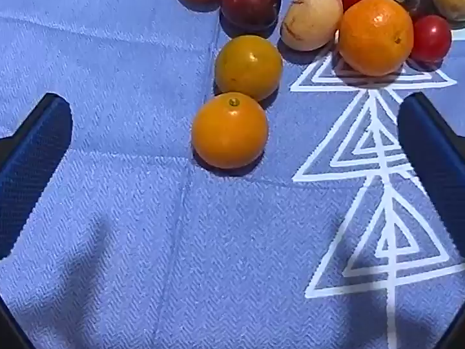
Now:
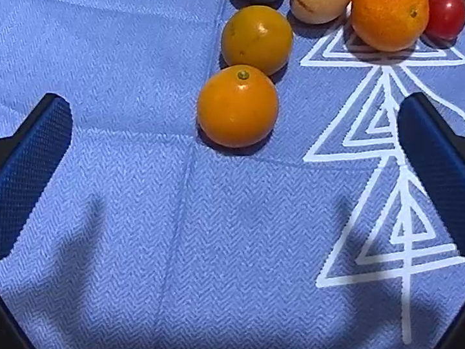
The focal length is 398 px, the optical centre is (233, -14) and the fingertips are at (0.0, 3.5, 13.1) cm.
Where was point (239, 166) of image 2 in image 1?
[232, 186]
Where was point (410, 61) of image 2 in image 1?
[396, 84]
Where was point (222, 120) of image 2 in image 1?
[215, 143]
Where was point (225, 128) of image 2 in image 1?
[218, 151]
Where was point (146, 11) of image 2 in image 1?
[144, 39]
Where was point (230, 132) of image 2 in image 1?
[223, 154]
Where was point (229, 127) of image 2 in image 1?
[222, 150]
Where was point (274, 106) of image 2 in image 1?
[264, 130]
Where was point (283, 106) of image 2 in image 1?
[274, 130]
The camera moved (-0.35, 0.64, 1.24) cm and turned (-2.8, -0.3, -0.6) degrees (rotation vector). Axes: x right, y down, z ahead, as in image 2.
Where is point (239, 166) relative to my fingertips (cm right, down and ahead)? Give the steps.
In image 1: (232, 186)
Lens distortion: too large to triangulate
Estimated depth ≈ 17.2 cm
Right of the camera ≈ 0.3 cm
Down from the camera ≈ 8.4 cm
From the fingertips = (right, down, depth) − fingertips = (0.3, 8.4, 17.2) − (0.0, 3.5, 13.1) = (0.3, 4.9, 4.1) cm
Between the fingers? no
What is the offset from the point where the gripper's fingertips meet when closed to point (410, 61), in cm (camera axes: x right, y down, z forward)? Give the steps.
In image 1: (396, 84)
Lens distortion: too large to triangulate
Estimated depth ≈ 21.6 cm
Right of the camera ≈ 10.5 cm
Down from the camera ≈ 4.4 cm
From the fingertips = (right, down, depth) − fingertips = (10.5, 4.4, 21.6) − (0.0, 3.5, 13.1) = (10.5, 0.9, 8.5) cm
Between the fingers? no
